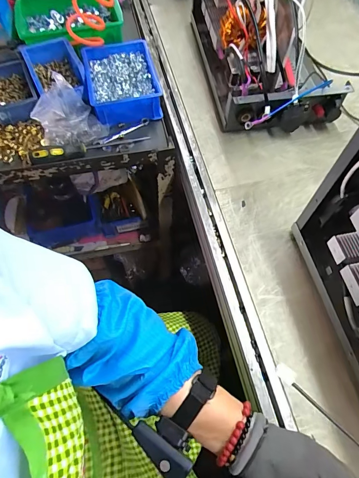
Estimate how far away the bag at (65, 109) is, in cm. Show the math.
Endpoints: (52, 73), (107, 135)
True size ≈ 16.8 cm
Apparent size = √((107 − 52)² + (135 − 73)²) = 83 px
Focal length ≈ 320 px
Depth = focal length × true size ÷ apparent size = 320 × 16.8 ÷ 83 = 64.8 cm
